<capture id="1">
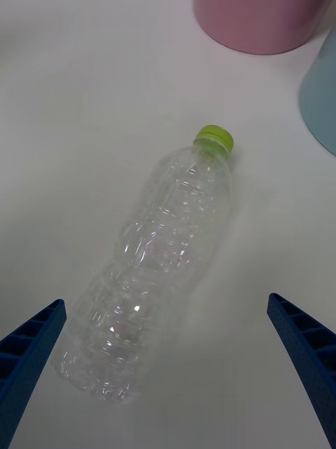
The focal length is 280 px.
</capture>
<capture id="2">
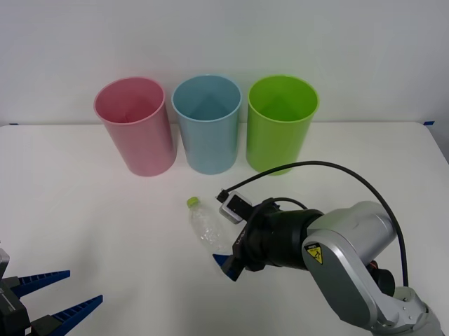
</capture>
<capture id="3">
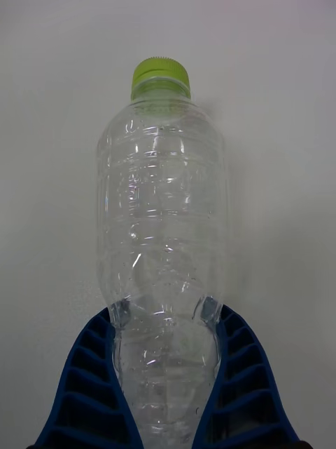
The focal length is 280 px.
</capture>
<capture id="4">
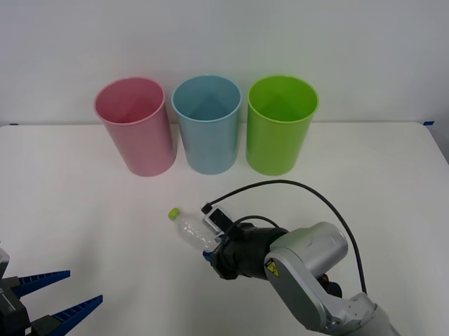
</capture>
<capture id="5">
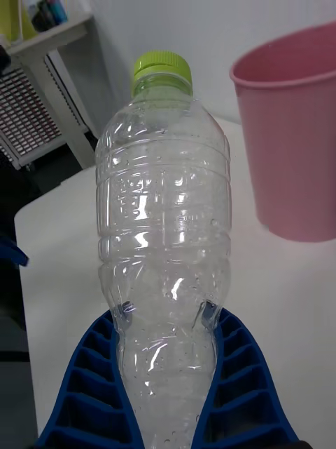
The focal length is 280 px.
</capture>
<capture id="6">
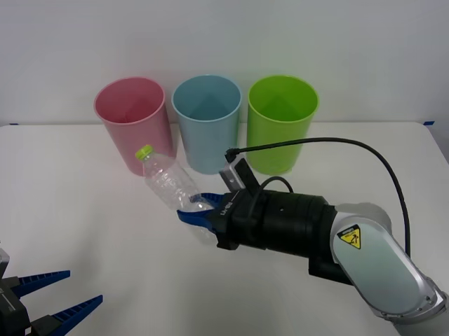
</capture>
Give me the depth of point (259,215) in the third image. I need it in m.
approximately 0.161 m
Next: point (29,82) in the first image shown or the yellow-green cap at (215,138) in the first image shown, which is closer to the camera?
the yellow-green cap at (215,138) in the first image shown
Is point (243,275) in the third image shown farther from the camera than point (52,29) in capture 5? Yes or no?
no
